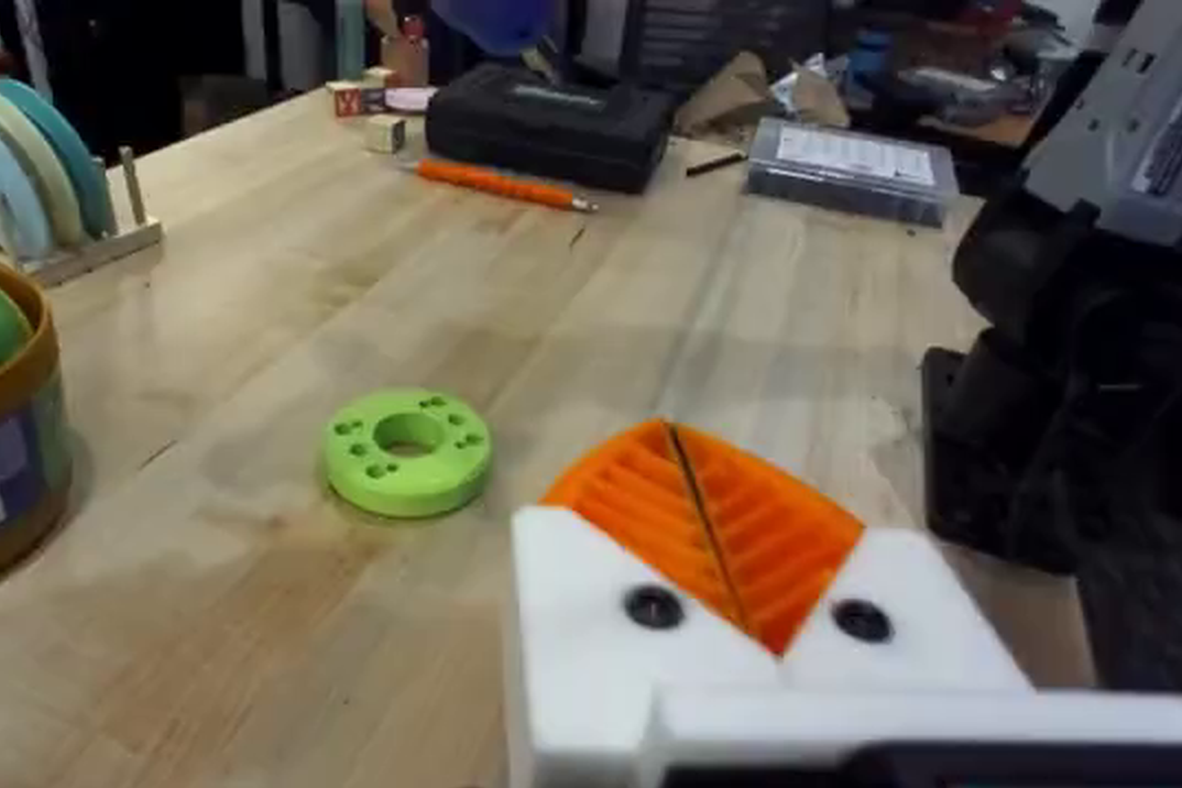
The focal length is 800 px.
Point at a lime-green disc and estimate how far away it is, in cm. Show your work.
Pixel: (408, 443)
Opposite edges: (324, 453), (491, 453)
Span in the image = 491 − 324 = 167 px
Real span ≈ 8.5 cm
Distance from the camera = focal length × real span ÷ span in the image = 800 × 8.5 ÷ 167 = 40.7 cm
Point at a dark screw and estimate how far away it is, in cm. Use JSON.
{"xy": [652, 606], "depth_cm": 11.5}
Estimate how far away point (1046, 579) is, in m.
0.398
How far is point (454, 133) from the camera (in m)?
0.803
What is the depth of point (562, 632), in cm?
10.8
